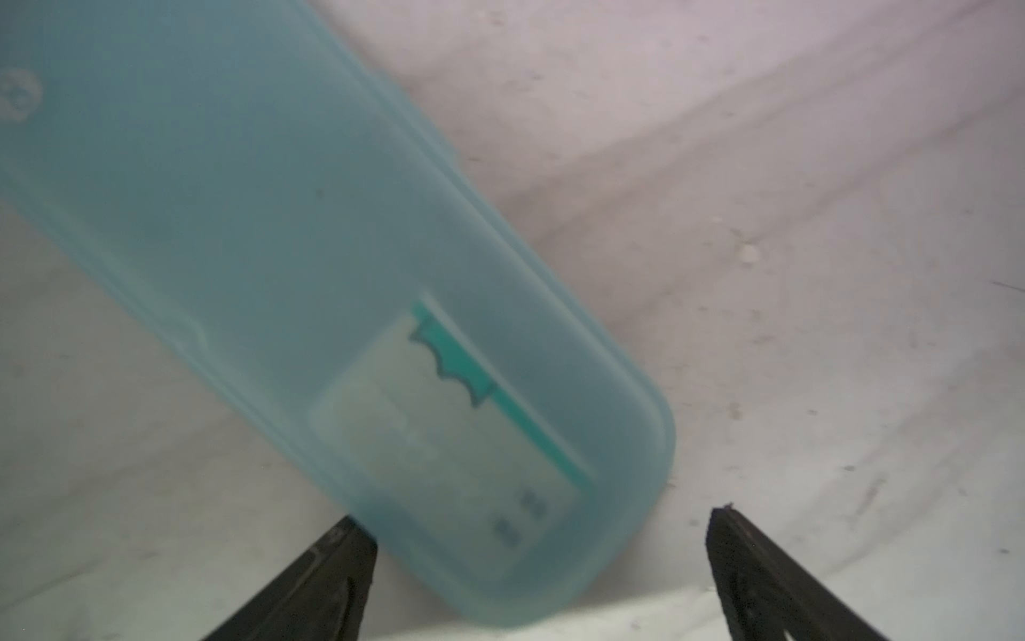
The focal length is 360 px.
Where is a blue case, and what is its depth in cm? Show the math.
Location: (240, 179)
Opposite edges: (212, 385), (440, 137)
Size in pixels = √((440 - 212)² + (385 - 137)²) = 337 px
Real size ≈ 8.4 cm
Depth = focal length · real size / size in pixels = 360 · 8.4 / 337 = 9.0 cm
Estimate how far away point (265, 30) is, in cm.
8.9
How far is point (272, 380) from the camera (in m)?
0.09
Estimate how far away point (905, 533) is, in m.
0.12
